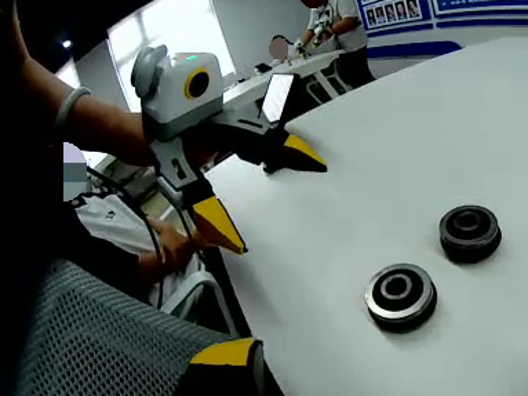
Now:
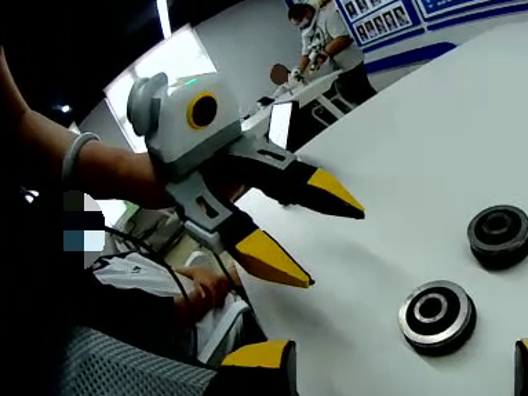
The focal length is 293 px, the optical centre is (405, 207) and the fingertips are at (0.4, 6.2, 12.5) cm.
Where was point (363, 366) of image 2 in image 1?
[323, 331]
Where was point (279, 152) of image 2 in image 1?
[257, 121]
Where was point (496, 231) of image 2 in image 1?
[467, 227]
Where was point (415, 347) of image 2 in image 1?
[377, 320]
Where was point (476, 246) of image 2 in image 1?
[446, 238]
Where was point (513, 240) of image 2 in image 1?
[481, 238]
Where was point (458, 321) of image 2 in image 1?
[420, 302]
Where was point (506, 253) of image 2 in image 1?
[473, 248]
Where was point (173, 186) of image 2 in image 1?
[157, 144]
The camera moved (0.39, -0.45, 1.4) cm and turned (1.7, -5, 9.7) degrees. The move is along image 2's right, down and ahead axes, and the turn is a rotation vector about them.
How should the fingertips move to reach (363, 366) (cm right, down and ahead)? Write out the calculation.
In image 1: (323, 331)
Lens distortion: too large to triangulate
Depth: about 16.2 cm
Right of the camera: about -2.6 cm
Down from the camera: about 9.9 cm
From the fingertips = (right, down, depth) - fingertips = (-2.6, 9.9, 16.2) - (0.4, 6.2, 12.5) = (-3.0, 3.7, 3.7) cm
Between the fingers? no
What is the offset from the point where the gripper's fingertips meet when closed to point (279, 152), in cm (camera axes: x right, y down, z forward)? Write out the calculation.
In image 1: (257, 121)
Lens distortion: too large to triangulate
Depth: about 20.4 cm
Right of the camera: about -9.5 cm
Down from the camera: about -4.1 cm
From the fingertips = (right, down, depth) - fingertips = (-9.5, -4.1, 20.4) - (0.4, 6.2, 12.5) = (-9.9, -10.3, 7.9) cm
Between the fingers? no
